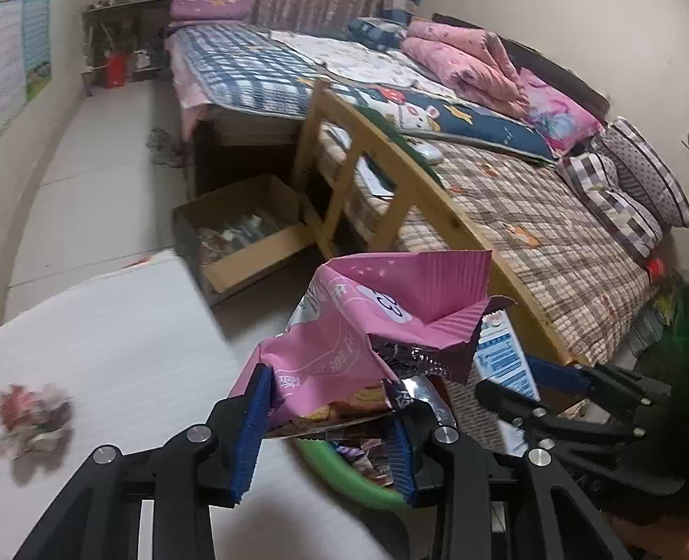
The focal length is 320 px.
In this picture, how far from the camera is the white table located at (113, 341)? [metres] Reply in plain English.
The white table located at (113, 341) sits about 0.252 m away.

Given 0.3 m, is the cardboard box located at (244, 236) nearer the camera than that? (Y/N)
N

How far does the camera sit from the torn pink snack bag located at (365, 341)? [metres] Reply in plain English.
The depth is 0.088 m.

What's the as-the-crow-flies distance from the green-rimmed red bin located at (349, 477) to the white table located at (113, 341)? [metres] Reply in plain English.
The distance is about 0.252 m.

I'm trying to figure out how much farther back pixel (110, 325) is than the green-rimmed red bin located at (349, 477). Any idea? [metres] Reply in plain English.
That's about 0.048 m.

Looking at this photo, what's the depth of pixel (268, 32)? [metres] Reply in plain English.
It's roughly 1.410 m from the lens.

